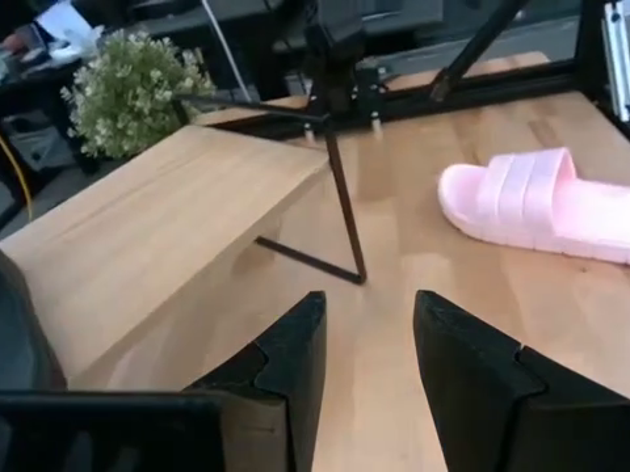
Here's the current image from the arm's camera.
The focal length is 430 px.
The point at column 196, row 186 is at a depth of thirty-five centimetres.
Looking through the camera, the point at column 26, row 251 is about thirty-three centimetres away.
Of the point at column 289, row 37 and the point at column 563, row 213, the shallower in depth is the point at column 563, row 213.
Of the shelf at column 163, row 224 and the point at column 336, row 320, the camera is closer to the shelf at column 163, row 224.
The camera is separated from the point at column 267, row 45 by one hundred eight centimetres.
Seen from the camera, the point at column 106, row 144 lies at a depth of fifty-seven centimetres.
